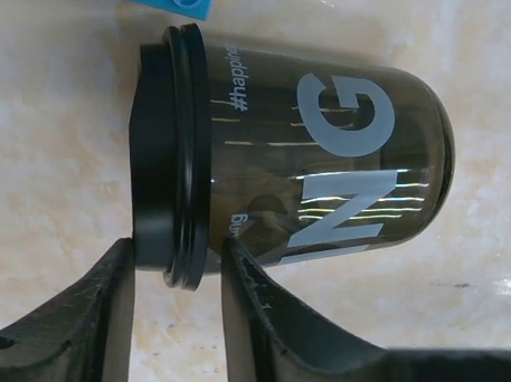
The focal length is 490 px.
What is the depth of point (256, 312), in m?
0.09
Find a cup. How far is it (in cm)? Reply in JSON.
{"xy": [292, 158], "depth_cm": 13.8}
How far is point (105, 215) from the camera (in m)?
0.24
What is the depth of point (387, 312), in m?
0.28
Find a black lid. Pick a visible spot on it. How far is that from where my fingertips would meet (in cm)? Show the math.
Where the fingertips would meet: at (179, 245), depth ≈ 14.9 cm
Black lid: at (170, 147), depth ≈ 13.0 cm
Forward = object depth - fingertip depth = 13.0 - 14.9 = -1.9 cm
Right of the fingertips ≈ -0.2 cm
Down from the fingertips ≈ -2.9 cm
Straight-line distance = √(forward² + right² + down²) = √((-1.9)² + (-0.2)² + (-2.9)²) = 3.5 cm
